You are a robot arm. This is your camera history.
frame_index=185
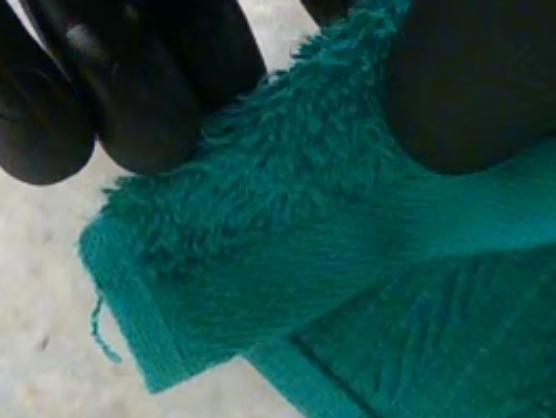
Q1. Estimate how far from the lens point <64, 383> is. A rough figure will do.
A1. around 69cm

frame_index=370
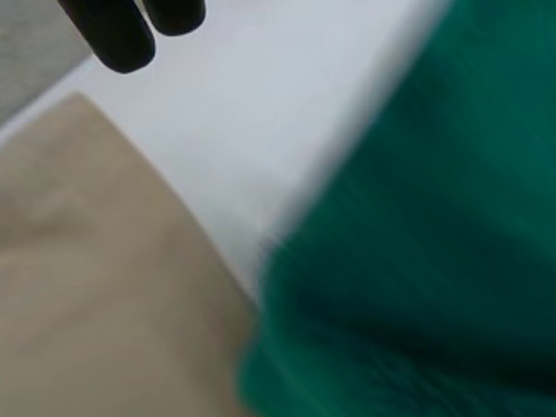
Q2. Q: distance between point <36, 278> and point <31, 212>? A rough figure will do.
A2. around 3cm

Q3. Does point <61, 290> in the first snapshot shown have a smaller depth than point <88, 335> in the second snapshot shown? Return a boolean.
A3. false

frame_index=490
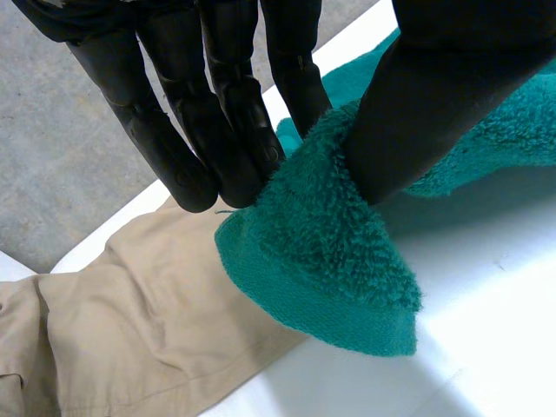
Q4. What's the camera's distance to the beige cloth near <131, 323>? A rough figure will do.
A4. around 28cm

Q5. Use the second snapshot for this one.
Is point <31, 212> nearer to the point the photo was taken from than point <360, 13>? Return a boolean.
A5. true

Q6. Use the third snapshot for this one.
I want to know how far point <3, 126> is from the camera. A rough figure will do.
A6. around 48cm

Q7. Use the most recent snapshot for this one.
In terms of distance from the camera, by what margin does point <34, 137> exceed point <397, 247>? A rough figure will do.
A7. around 26cm

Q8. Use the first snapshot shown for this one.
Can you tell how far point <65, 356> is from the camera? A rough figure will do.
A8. around 69cm

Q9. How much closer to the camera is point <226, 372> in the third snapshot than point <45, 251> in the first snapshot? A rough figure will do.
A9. 48cm

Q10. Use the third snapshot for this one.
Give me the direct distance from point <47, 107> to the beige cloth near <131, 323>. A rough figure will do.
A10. around 39cm

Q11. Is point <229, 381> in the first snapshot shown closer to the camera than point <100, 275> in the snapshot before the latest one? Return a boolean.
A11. false

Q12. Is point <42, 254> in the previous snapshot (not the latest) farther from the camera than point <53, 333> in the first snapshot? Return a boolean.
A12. false

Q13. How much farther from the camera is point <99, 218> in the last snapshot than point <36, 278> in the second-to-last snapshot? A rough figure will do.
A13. 31cm

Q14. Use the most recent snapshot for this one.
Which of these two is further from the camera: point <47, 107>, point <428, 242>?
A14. point <47, 107>

